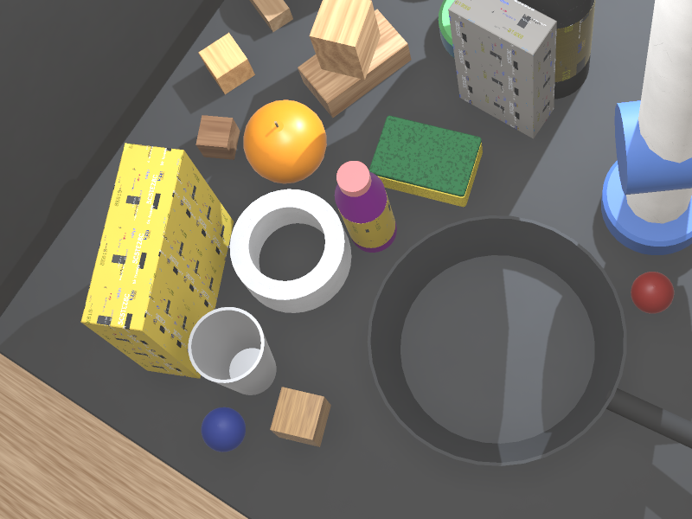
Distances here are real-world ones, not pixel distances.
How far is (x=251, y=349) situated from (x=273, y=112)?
23.6cm

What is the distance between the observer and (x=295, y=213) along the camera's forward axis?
1.227 metres

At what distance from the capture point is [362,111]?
1.284 metres

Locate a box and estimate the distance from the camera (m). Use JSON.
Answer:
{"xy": [157, 259], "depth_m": 1.058}

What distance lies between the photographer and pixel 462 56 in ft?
3.848

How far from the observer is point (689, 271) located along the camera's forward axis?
1.183m

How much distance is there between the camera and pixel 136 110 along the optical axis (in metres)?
1.748

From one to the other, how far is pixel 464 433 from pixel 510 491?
6.8 centimetres

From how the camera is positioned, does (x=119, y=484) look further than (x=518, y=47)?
Yes

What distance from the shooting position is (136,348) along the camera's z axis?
1123 mm

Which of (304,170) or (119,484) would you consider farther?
(119,484)

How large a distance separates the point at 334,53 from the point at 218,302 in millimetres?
275

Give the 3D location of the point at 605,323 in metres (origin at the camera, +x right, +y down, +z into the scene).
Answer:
(0.244, 0.060, 1.157)

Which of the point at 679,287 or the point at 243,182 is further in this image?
the point at 243,182

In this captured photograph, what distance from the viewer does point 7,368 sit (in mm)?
1991

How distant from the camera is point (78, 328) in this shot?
49.48 inches

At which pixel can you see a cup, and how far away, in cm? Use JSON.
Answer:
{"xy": [232, 351], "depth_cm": 120.8}

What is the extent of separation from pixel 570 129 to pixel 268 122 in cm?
30.5

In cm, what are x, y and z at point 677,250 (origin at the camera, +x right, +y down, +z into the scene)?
(31.9, -0.9, 118.3)
